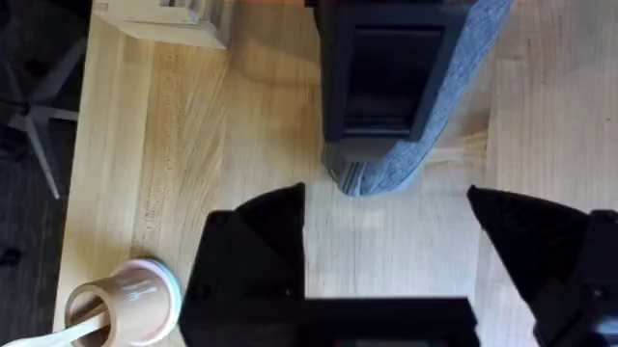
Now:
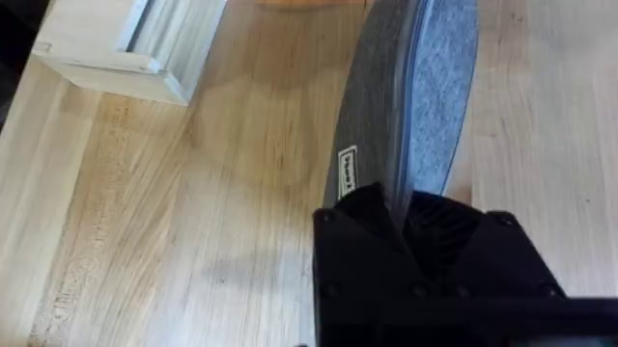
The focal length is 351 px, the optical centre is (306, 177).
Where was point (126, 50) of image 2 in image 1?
[169, 4]
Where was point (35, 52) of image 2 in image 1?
[95, 12]
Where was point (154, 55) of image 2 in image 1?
[192, 7]
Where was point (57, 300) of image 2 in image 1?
[146, 215]
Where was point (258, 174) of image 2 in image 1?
[292, 109]
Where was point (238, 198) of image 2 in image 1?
[276, 130]
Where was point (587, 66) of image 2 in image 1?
out of view
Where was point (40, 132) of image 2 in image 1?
[111, 82]
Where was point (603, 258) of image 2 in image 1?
[614, 174]
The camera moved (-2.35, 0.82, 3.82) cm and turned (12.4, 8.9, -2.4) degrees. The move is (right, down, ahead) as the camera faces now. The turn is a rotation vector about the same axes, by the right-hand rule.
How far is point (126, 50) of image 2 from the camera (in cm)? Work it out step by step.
Match in image 1: (169, 4)
Lens distortion: small
Corrected for the turn = (169, 4) rotated by (-12.4, -8.9, 2.4) degrees = (122, 76)
Shift in y = 76 − 50 = 26 px
Pixels from centre = 76 − 177 = -101 px
Depth = (focal length × move down − pixels from centre × move ahead) ÷ shift = (351 × 0.82 − (-101) × 3.82) ÷ 26 = (287.82 − (-385.82)) ÷ 26 = 673.64 ÷ 26 = 25.9 cm
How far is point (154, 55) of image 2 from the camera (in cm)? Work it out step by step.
Match in image 1: (192, 7)
Lens distortion: small
Corrected for the turn = (192, 7) rotated by (-12.4, -8.9, 2.4) degrees = (146, 80)
Shift in y = 80 − 55 = 25 px
Pixels from centre = 80 − 177 = -97 px
Depth = (focal length × move down − pixels from centre × move ahead) ÷ shift = (351 × 0.82 − (-97) × 3.82) ÷ 25 = (287.82 − (-370.54)) ÷ 25 = 658.36 ÷ 25 = 26.3 cm
